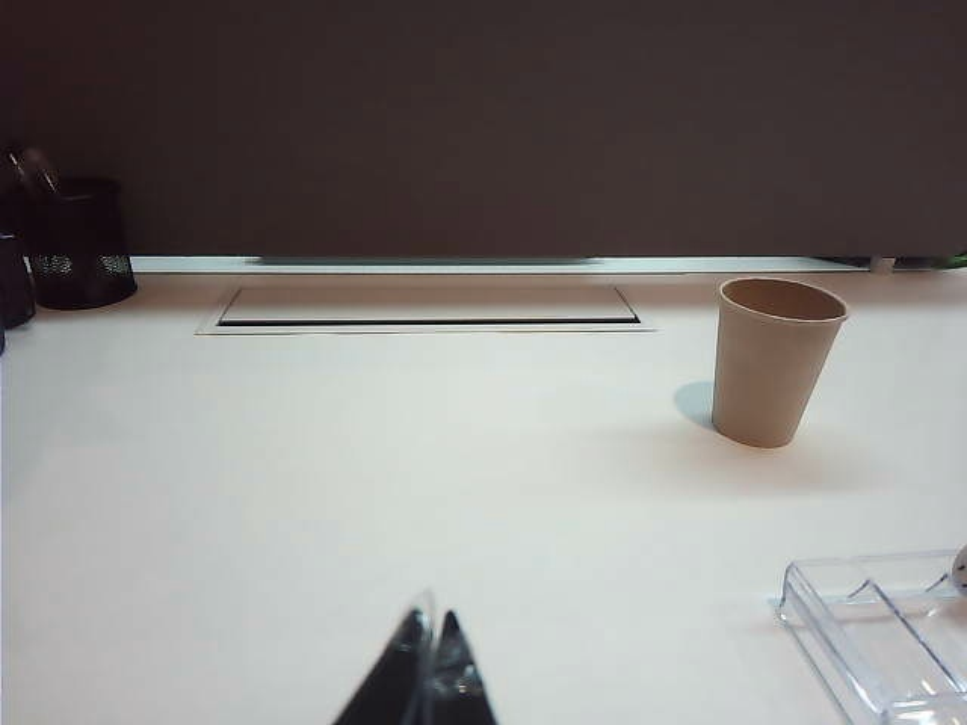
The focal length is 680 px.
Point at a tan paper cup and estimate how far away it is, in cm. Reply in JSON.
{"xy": [777, 323], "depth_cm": 39.9}
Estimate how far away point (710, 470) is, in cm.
42.2
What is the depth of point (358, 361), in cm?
53.8
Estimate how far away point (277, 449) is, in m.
0.427
